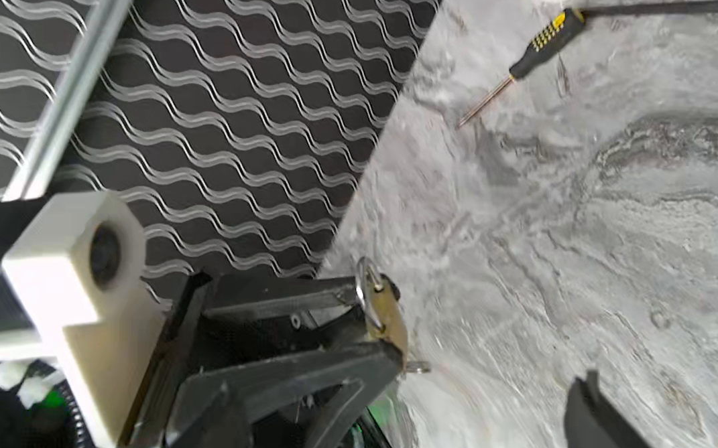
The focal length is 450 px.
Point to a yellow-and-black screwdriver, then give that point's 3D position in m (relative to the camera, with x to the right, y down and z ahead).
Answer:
(540, 42), at (0.194, -0.182, 0.443)

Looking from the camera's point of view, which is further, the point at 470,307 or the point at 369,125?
the point at 369,125

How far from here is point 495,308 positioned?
1.458 ft

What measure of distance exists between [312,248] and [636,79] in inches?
22.00

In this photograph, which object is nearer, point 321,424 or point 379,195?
point 321,424

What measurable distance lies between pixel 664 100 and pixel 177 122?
0.58 m

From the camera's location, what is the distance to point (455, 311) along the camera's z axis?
48.6 centimetres

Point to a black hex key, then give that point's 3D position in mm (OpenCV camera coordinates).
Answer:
(691, 5), at (290, -177, 341)

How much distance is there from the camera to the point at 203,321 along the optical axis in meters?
0.20

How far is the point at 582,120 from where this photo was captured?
16.08 inches

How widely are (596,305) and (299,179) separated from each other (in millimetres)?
495

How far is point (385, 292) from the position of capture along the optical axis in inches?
7.26

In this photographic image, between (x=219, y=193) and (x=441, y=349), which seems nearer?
(x=441, y=349)

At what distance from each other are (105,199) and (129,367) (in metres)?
0.07

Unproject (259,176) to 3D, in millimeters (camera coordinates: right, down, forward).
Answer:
(-151, -73, 711)

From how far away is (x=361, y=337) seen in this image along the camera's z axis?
0.18 metres

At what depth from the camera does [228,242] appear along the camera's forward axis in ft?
2.38

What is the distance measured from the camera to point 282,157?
2.347 feet

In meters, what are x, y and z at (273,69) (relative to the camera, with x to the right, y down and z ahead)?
(-0.126, -0.217, 0.661)
